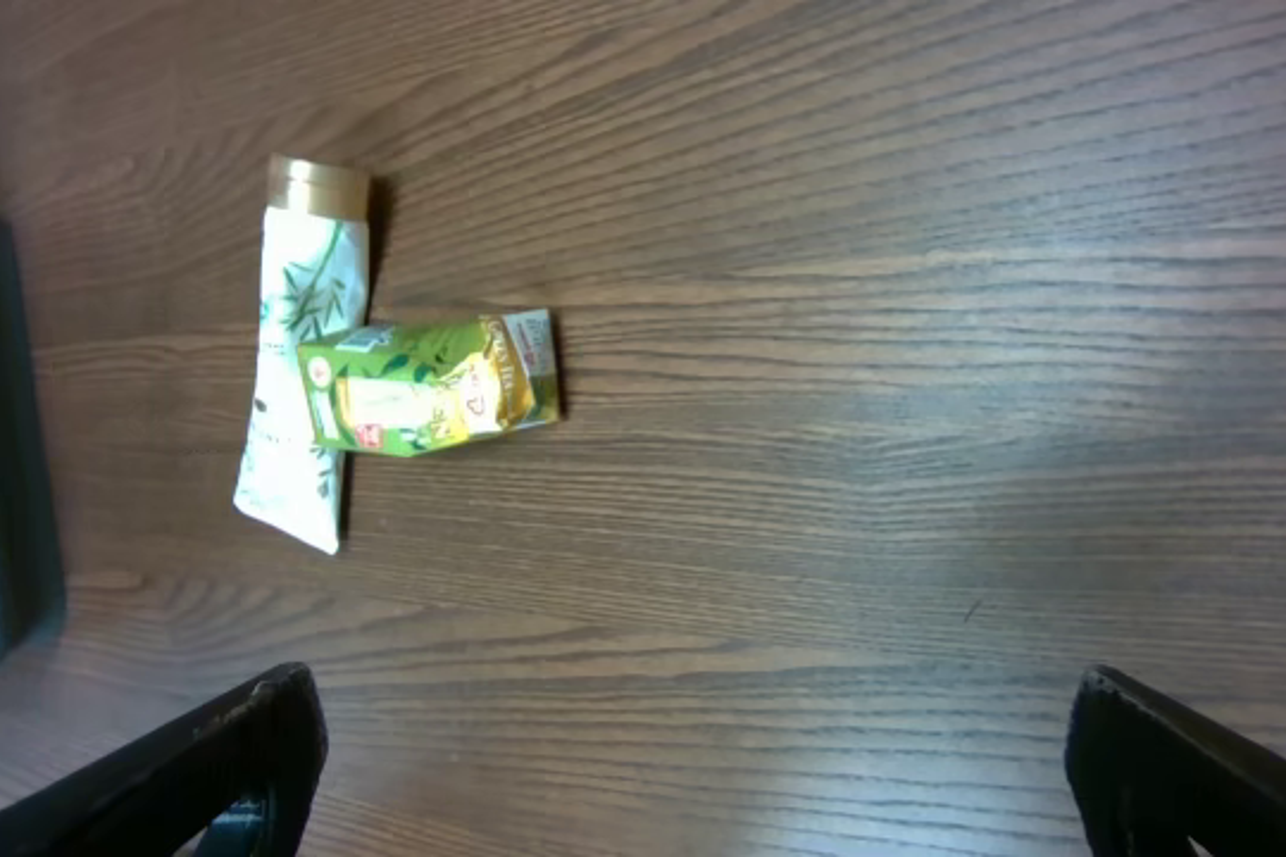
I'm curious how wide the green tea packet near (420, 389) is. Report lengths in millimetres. 60
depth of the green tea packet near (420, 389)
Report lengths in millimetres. 354
